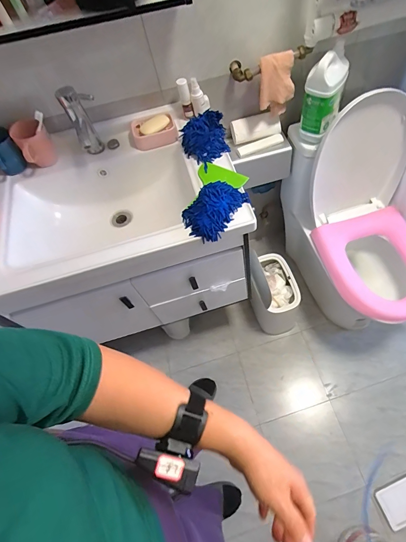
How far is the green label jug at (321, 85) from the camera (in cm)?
89.8
